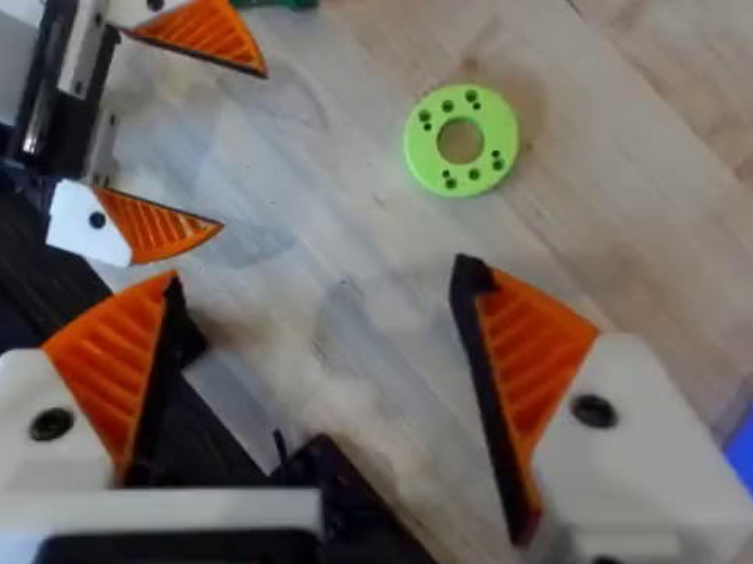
Operator: From this vantage point, how far off is the lime-green disc? Report lengths in centimeters.
Robot: 46.5 cm
Operator: width of the lime-green disc? Report lengths in centimeters.
Robot: 8.9 cm
Operator: The small black screw near x=54, y=422 — depth? Report lengths in centimeters.
Robot: 15.0 cm
